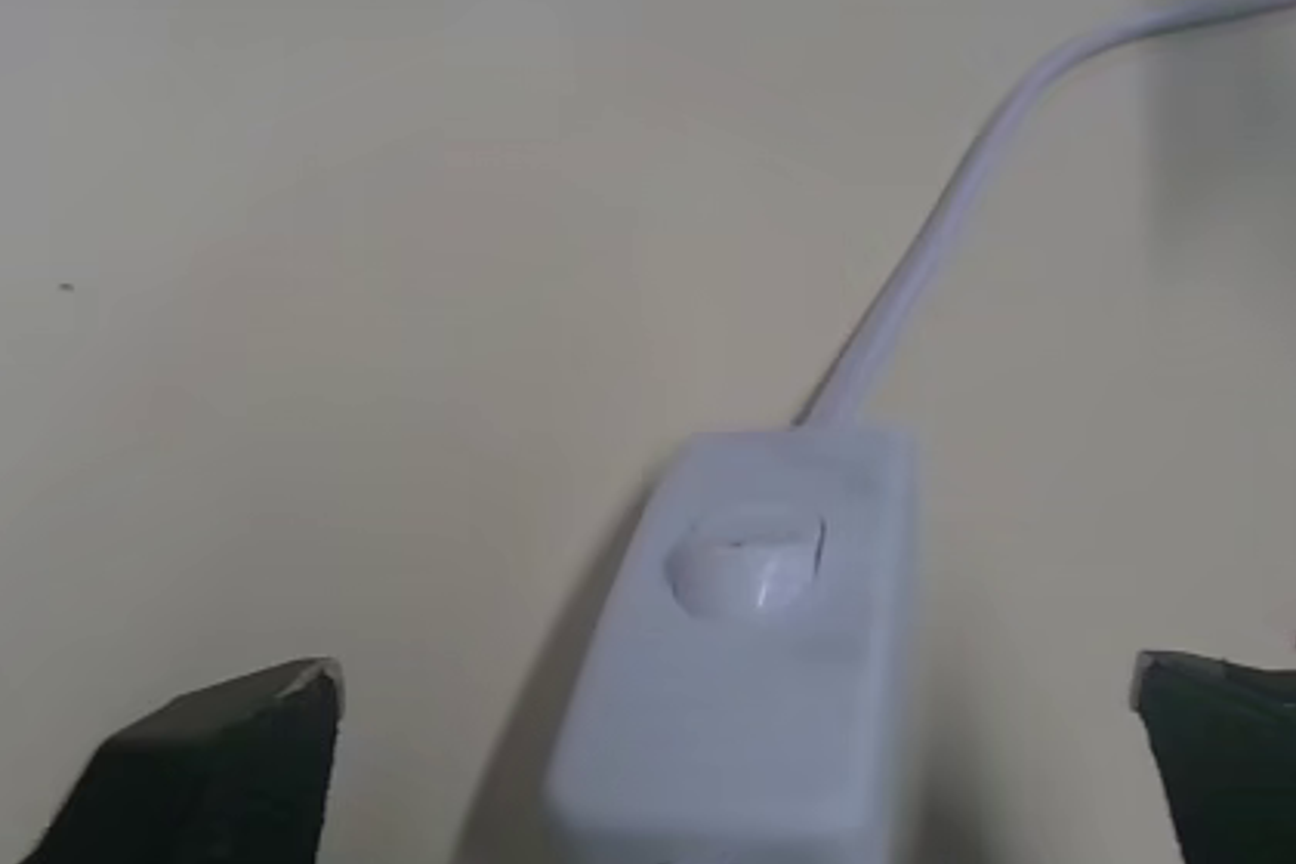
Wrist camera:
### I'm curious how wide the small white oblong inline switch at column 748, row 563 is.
Maybe 0.5 inches.

